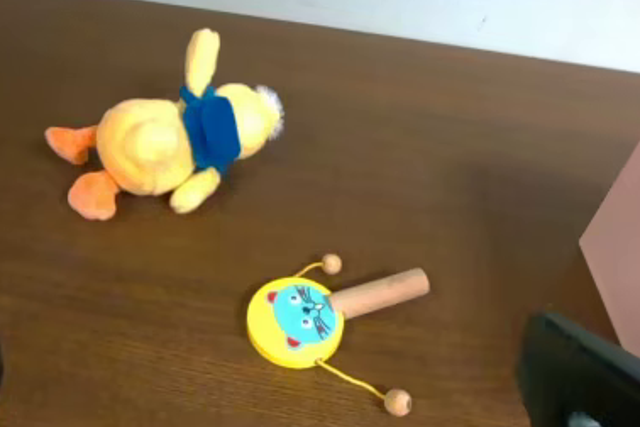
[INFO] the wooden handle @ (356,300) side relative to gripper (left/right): right
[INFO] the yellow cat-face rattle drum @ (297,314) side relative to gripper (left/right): right
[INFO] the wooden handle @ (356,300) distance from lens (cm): 29
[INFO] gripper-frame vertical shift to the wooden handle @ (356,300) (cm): 13 down
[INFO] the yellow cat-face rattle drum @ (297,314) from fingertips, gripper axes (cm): 2 right; 13 down; 15 forward
